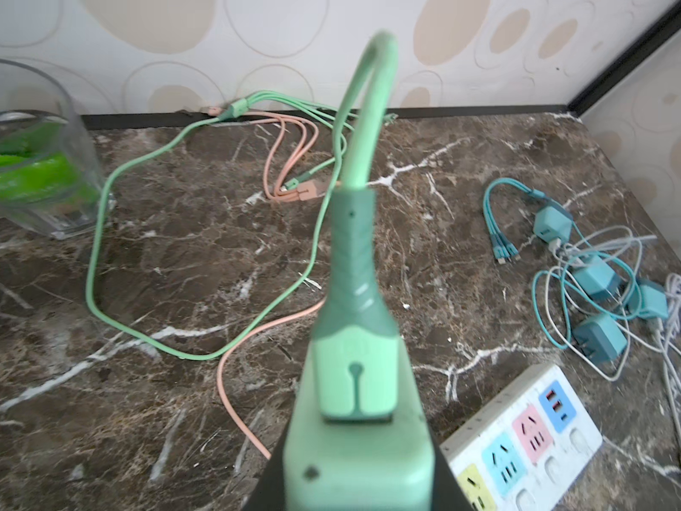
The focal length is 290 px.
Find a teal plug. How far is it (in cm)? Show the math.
Pixel: (552, 219)
Edges: (548, 242), (558, 203)
Size in the image = √((558 - 548)² + (242 - 203)²) = 40 px
True size ≈ 5.3 cm
Depth = focal length × true size / size in the image = 290 × 5.3 / 40 = 38.4 cm
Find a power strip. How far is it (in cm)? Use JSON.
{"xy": [518, 453], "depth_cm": 24.6}
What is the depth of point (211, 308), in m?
0.25
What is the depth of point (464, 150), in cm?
43.0
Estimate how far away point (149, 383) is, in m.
0.21
